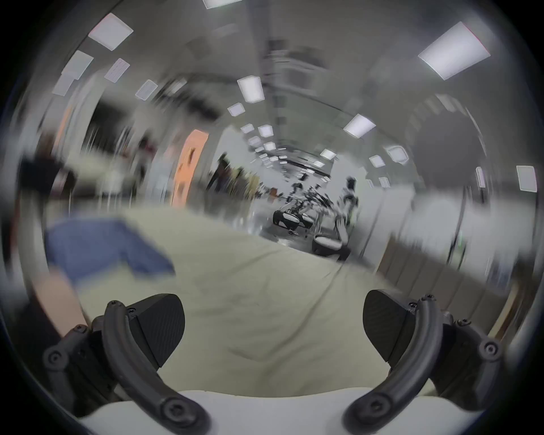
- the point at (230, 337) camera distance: 13.2 in.
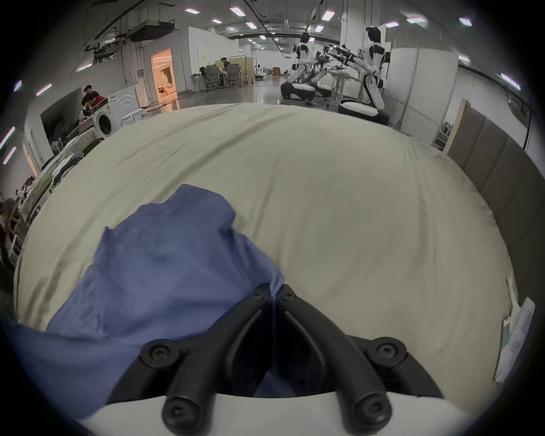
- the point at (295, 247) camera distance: 5.8 in.
